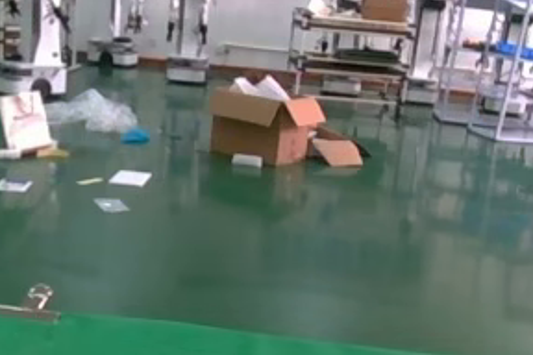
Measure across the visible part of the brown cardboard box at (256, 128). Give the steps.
Physical size ≈ 57.7 cm
Opposite edges: (213, 124), (308, 133)
Size in pixels = √((308 - 213)² + (133 - 124)²) = 95 px
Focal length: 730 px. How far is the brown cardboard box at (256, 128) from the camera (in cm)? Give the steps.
Distance from the camera = focal length × physical size / size in pixels = 730 × 57.7 / 95 = 443.4 cm
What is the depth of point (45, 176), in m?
3.865
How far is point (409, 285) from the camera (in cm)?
320.2
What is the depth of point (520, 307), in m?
3.122
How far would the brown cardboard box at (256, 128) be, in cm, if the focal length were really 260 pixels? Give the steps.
Distance from the camera = focal length × physical size / size in pixels = 260 × 57.7 / 95 = 157.9 cm
